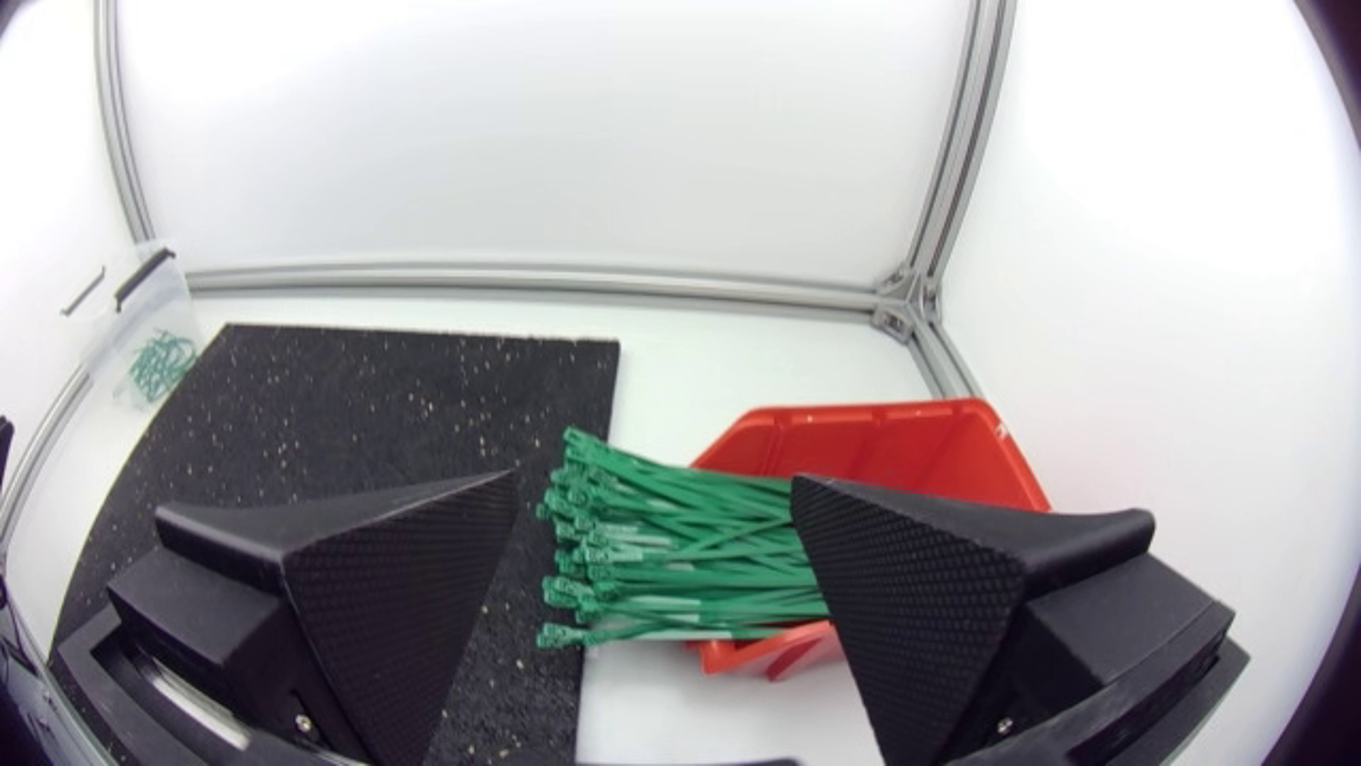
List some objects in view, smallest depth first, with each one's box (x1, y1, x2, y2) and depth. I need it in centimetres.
red plastic bin: [689, 398, 1048, 681], 31.6 cm
black speckled rubber mat: [55, 326, 619, 764], 38.7 cm

